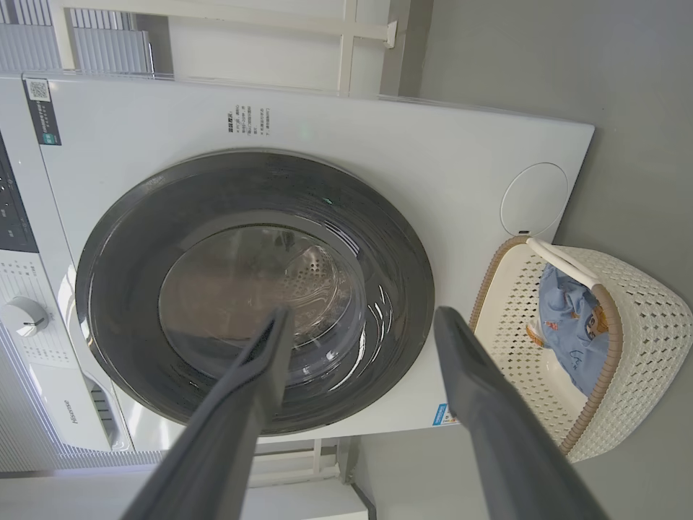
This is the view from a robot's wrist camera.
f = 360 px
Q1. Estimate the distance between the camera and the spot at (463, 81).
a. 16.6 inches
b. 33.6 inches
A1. b

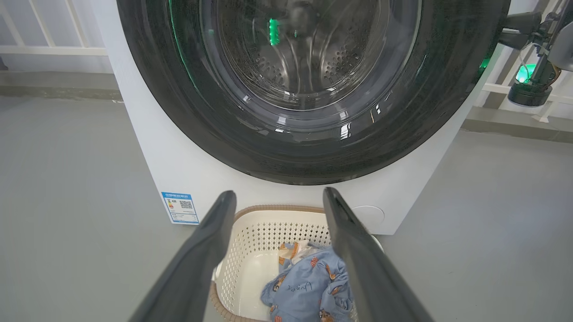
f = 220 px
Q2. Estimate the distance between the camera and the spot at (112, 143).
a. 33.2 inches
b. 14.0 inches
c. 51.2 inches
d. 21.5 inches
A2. a

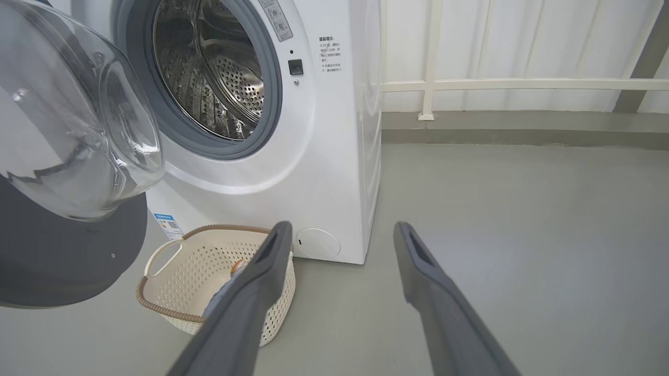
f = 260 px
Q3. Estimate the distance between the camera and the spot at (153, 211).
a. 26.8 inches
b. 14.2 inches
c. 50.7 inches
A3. a

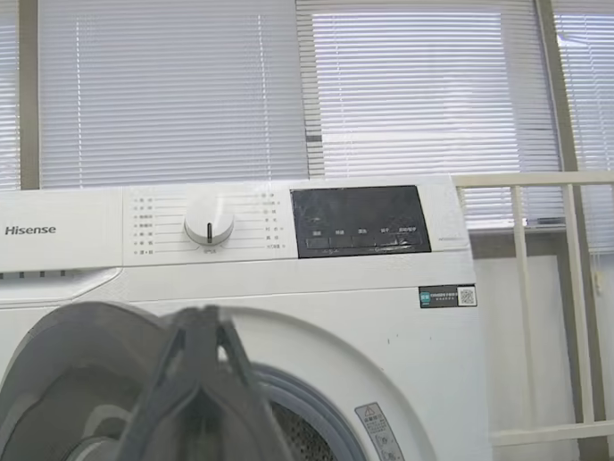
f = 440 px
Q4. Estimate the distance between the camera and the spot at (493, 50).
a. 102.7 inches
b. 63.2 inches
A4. b

